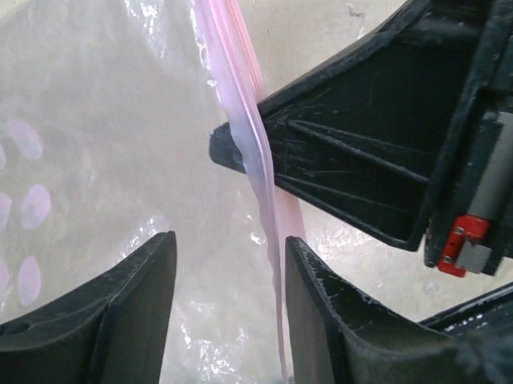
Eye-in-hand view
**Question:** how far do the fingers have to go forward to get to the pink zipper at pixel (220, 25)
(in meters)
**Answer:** About 0.049 m.

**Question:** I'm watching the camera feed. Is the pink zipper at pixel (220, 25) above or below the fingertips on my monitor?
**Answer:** Above.

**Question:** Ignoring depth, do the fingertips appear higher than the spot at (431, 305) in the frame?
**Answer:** Yes.

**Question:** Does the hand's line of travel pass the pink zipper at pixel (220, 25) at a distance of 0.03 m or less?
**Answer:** no

